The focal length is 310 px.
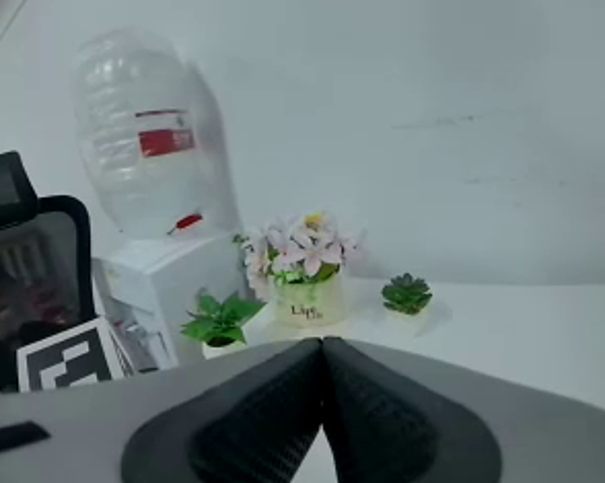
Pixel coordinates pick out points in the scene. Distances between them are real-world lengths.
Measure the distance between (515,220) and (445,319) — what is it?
0.241m

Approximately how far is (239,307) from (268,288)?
6.3cm

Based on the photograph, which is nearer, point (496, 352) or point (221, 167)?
point (496, 352)

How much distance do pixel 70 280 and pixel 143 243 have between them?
0.714 feet

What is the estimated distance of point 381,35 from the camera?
0.508 meters

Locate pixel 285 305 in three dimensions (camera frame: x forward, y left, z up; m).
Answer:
(0.508, 0.029, -0.104)

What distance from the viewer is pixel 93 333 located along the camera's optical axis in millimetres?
184

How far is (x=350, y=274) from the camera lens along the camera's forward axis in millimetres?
731

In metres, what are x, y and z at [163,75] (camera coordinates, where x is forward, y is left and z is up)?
(0.635, 0.336, 0.382)

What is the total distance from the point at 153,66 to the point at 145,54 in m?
0.035

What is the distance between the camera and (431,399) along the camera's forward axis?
0.072 m

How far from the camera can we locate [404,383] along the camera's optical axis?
8.1cm

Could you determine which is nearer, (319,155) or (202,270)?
(319,155)

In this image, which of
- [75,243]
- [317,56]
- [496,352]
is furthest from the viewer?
[75,243]

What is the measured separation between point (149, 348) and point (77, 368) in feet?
2.185

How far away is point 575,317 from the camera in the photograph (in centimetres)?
38.1

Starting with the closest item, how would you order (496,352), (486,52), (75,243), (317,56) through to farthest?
(496,352)
(486,52)
(317,56)
(75,243)

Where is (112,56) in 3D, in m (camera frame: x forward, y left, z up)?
(0.560, 0.436, 0.396)

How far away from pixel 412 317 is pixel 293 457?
0.366 meters

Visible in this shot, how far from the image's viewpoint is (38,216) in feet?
2.039

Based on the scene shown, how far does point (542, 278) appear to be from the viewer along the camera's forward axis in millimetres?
524

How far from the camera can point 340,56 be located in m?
0.559

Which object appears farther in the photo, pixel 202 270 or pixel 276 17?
pixel 202 270
